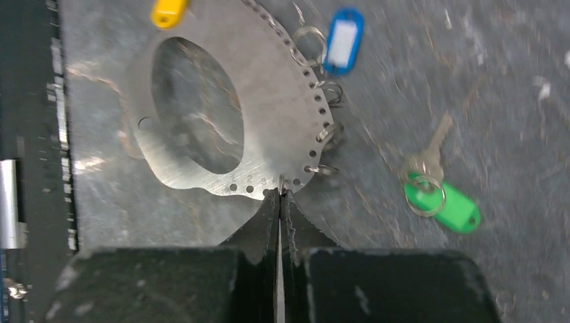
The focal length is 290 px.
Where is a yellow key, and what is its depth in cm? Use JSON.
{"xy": [165, 23], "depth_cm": 20.5}
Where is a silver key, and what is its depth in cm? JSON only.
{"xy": [422, 164], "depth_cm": 18.5}
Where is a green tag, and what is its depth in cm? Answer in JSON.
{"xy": [458, 215], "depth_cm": 17.5}
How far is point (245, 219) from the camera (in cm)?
19.8
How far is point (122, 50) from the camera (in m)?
0.225
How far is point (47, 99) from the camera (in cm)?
22.9
